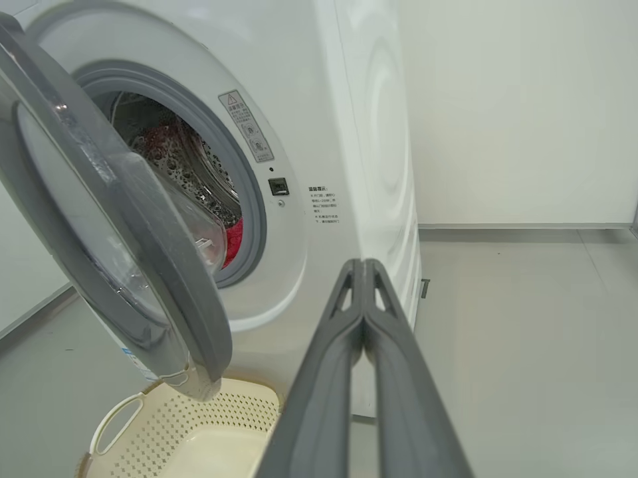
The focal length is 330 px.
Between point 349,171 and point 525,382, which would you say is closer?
point 349,171

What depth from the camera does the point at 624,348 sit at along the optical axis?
0.515m

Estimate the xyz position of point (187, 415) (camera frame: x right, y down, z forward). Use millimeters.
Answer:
(-242, 326, 598)

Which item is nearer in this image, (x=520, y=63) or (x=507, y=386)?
(x=507, y=386)

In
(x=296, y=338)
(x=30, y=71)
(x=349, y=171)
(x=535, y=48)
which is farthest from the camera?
(x=535, y=48)

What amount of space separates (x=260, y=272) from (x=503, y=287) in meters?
0.602

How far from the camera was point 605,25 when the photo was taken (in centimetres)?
60.7

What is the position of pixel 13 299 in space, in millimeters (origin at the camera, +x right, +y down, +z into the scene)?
(-905, 180, 1009)

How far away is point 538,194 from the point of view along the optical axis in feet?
2.547

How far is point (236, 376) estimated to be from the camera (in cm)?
55.2

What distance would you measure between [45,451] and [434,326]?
847 mm

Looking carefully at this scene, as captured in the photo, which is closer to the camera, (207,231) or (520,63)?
(207,231)

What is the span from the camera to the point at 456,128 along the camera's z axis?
2.575ft

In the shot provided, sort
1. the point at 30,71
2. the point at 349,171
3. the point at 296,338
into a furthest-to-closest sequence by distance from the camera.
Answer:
the point at 296,338 > the point at 349,171 > the point at 30,71

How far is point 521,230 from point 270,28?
933 millimetres

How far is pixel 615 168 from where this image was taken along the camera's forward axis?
691mm

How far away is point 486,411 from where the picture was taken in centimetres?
48.9

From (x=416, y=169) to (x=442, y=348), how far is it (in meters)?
0.471

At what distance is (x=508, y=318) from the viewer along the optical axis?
65.2 cm

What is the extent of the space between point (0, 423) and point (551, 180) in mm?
1427

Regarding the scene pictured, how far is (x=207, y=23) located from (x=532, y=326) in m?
0.722

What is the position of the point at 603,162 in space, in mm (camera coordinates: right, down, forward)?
(660, -181, 695)

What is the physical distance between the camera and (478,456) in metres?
0.433
